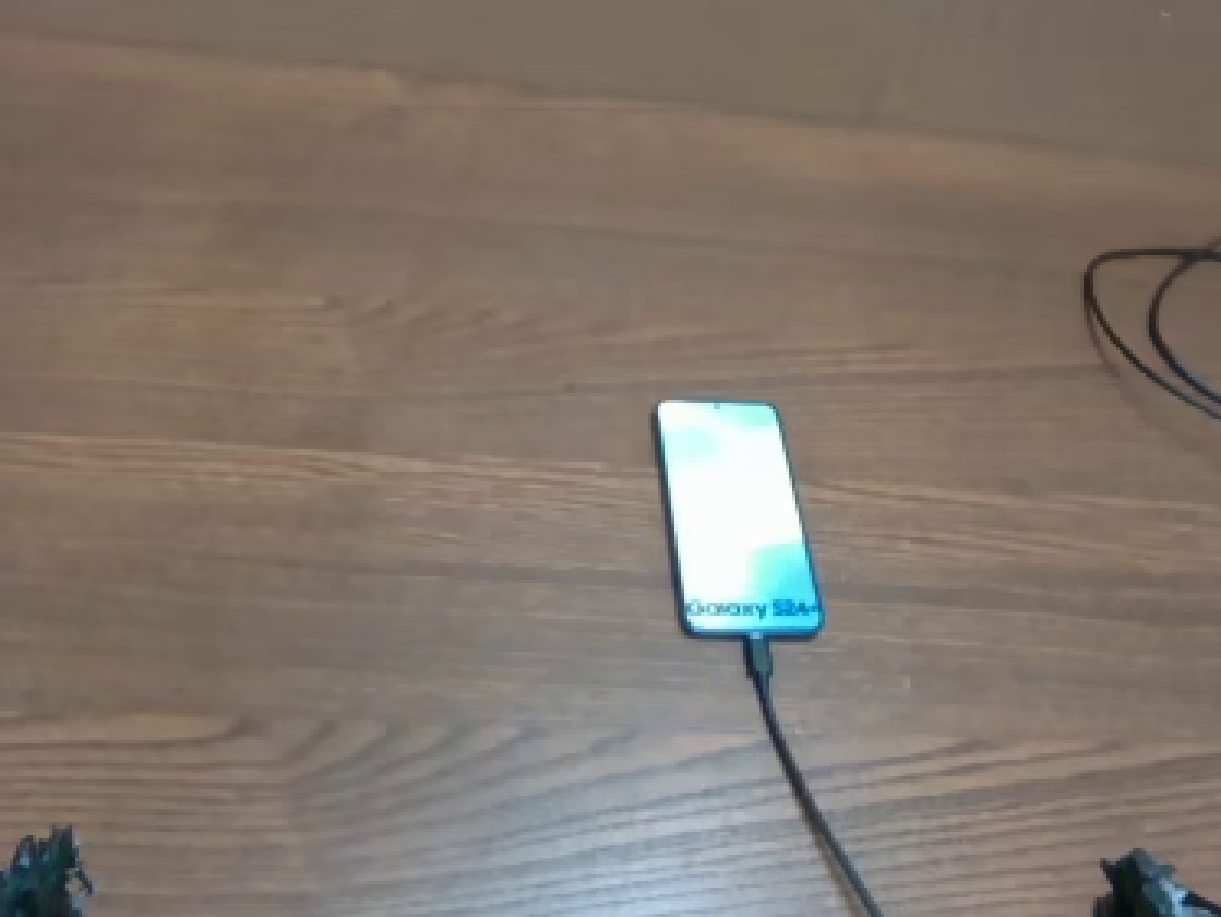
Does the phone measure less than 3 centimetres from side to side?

nope

